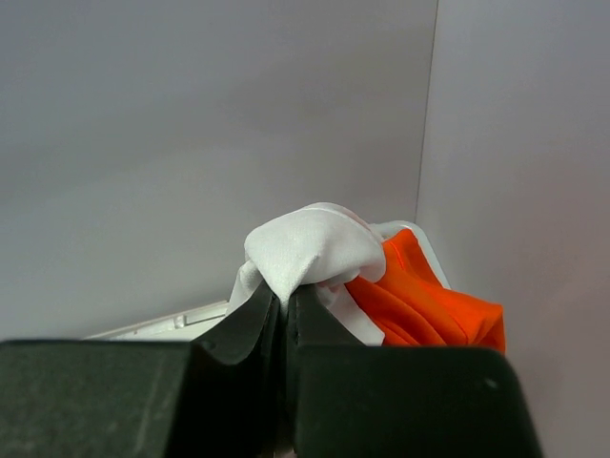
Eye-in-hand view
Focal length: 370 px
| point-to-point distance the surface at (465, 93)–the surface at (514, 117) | 71 millimeters |
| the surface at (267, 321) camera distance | 89 millimeters |
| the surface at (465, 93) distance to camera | 321 millimeters |
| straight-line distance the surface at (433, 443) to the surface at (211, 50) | 351 millimeters |
